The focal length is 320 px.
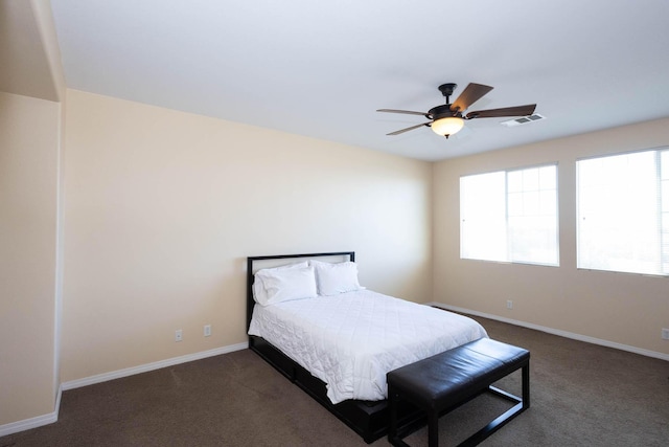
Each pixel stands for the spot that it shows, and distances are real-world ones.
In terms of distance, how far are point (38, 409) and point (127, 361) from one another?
29.7 inches

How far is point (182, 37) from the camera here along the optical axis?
6.58 feet

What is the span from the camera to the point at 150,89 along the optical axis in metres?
2.76

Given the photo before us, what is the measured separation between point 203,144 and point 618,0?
3.40 metres

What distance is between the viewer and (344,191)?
14.9ft

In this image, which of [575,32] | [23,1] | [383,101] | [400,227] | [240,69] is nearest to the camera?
[23,1]

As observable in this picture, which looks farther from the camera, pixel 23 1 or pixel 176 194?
pixel 176 194

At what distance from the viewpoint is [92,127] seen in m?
2.82

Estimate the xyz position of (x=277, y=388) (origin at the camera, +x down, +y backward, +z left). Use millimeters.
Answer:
(1442, -2756, 498)

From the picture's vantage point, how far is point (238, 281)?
3.62 metres

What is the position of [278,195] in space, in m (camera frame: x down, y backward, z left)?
(-0.35, -3.91, 0.69)

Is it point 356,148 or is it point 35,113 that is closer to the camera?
point 35,113

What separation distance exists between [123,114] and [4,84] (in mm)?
962

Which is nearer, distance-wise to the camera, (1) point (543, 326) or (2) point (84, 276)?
(2) point (84, 276)

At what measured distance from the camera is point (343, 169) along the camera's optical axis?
4535mm

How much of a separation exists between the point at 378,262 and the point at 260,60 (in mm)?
3458

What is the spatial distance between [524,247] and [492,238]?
482 mm

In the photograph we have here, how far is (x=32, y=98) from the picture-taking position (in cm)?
222

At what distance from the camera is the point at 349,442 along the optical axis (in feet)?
6.84

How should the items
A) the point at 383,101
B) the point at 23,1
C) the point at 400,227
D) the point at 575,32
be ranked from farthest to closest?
the point at 400,227 > the point at 383,101 > the point at 575,32 > the point at 23,1

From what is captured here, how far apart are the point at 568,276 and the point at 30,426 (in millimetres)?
5539

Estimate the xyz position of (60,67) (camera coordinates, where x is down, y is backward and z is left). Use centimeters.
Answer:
(-112, -227, 197)

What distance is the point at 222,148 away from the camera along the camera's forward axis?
3.51m
